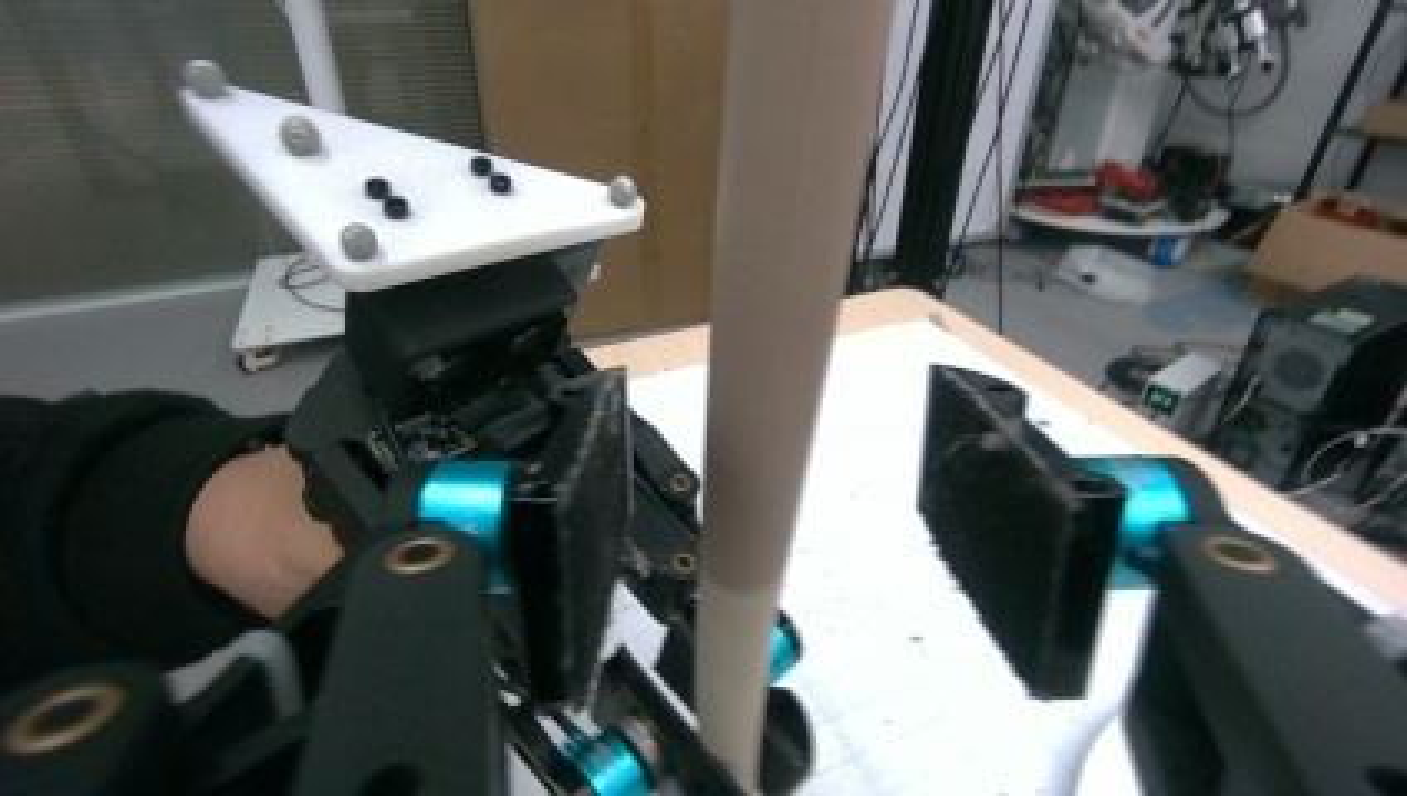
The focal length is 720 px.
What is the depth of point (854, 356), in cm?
61.8
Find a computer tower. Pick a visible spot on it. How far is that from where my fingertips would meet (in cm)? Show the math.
Where the fingertips would meet: pixel (760, 438), depth ≈ 11.2 cm
Computer tower: pixel (1322, 373), depth ≈ 136.8 cm
Ahead = object depth - fingertip depth = 136.8 - 11.2 = 125.6 cm
Right of the fingertips ≈ 117.5 cm
Down from the fingertips ≈ -5.1 cm
Distance = √(ahead² + right² + down²) = √(125.6² + 117.5² + (-5.1)²) = 172.1 cm
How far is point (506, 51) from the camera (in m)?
1.663
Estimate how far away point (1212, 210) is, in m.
2.803
